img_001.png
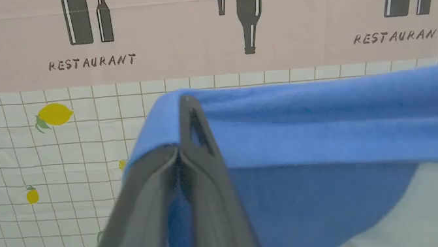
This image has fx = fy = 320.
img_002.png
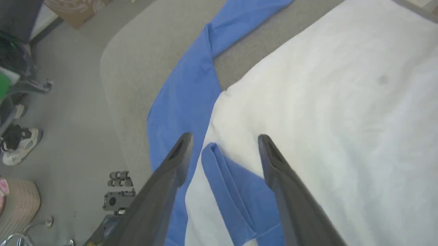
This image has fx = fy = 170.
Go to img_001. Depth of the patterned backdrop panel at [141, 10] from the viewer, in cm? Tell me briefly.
Roughly 57.1 centimeters from the viewpoint.
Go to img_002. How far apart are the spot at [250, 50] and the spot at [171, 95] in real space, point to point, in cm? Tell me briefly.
Somewhere around 12.6 centimeters.
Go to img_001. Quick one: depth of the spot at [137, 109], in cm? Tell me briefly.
Estimated at 65.7 centimeters.
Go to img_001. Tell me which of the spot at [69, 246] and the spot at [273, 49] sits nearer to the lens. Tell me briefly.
The spot at [273, 49], it seems.
